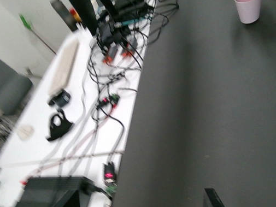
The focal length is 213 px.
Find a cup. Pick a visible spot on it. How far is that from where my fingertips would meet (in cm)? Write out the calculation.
Where the fingertips would meet: pixel (141, 202), depth ≈ 16.4 cm
Cup: pixel (248, 5), depth ≈ 65.4 cm
Ahead = object depth − fingertip depth = 65.4 − 16.4 = 49.0 cm
Right of the fingertips ≈ 30.0 cm
Down from the fingertips ≈ -42.7 cm
Straight-line distance = √(ahead² + right² + down²) = √(49.0² + 30.0² + (-42.7)²) = 71.6 cm
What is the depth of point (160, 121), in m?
0.633
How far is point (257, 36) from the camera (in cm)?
65.3
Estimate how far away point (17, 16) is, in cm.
219.8
